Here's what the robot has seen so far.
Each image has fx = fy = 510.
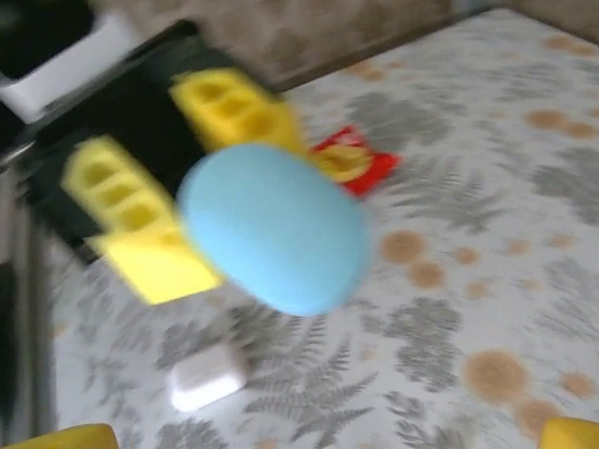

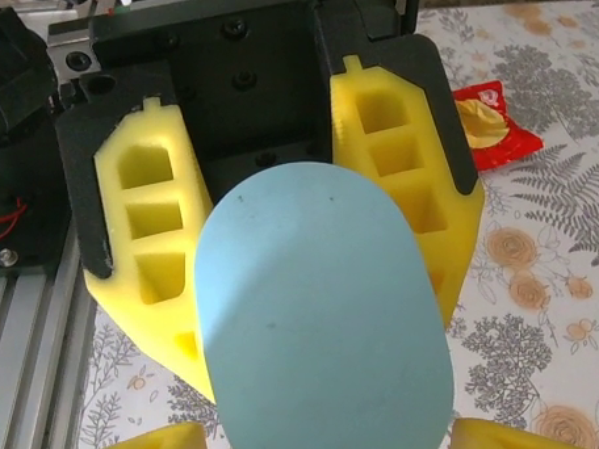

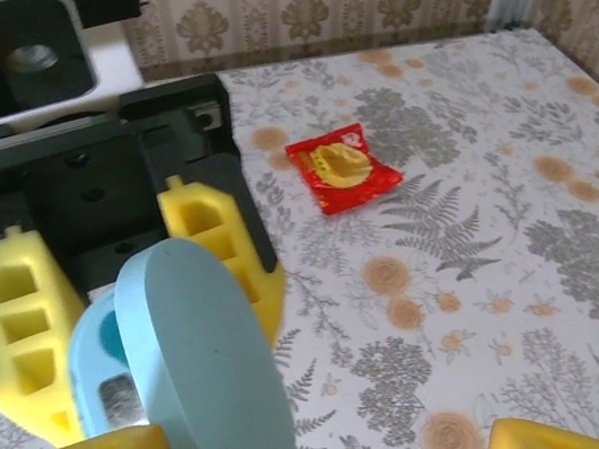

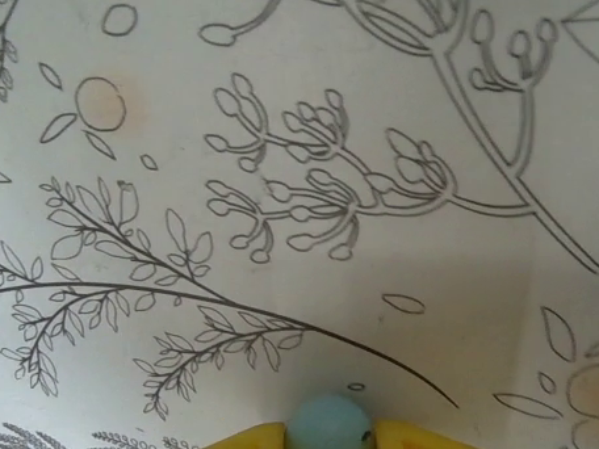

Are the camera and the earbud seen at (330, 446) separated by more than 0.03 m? yes
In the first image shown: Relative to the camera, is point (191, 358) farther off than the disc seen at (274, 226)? yes
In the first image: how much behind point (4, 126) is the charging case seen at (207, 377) 0.09 m
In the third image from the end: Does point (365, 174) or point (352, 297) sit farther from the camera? point (365, 174)
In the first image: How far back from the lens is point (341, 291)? 0.14 m
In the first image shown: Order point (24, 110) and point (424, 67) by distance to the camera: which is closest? point (24, 110)
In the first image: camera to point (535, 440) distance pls 0.31 m
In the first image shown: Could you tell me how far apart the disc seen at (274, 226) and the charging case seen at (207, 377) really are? 0.27 m
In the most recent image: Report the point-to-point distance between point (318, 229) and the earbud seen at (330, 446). 0.04 m
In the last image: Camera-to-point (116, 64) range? 0.08 m
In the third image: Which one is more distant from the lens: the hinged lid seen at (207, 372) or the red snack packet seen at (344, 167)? the red snack packet
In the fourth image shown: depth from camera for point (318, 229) 0.08 m
